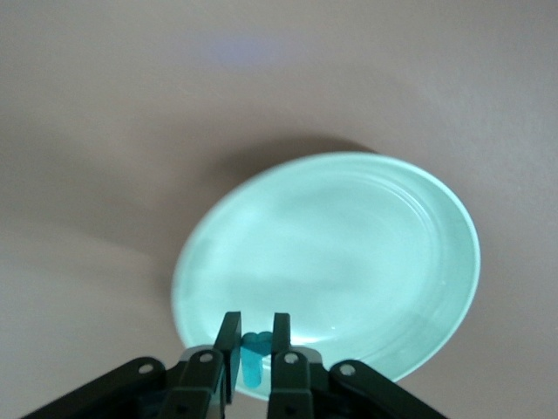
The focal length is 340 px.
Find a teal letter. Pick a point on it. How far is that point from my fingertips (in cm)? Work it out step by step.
Where the fingertips would meet: at (259, 333), depth ≈ 16.4 cm
Teal letter: at (254, 360), depth ≈ 14.6 cm
Ahead = object depth - fingertip depth = 14.6 - 16.4 = -1.8 cm
Right of the fingertips ≈ -0.1 cm
Down from the fingertips ≈ 0.5 cm
Straight-line distance = √(ahead² + right² + down²) = √((-1.8)² + (-0.1)² + 0.5²) = 1.9 cm
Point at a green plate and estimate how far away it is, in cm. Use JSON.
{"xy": [349, 253], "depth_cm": 22.8}
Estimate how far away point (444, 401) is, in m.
0.314
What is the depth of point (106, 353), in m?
0.248
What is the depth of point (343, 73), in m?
0.185
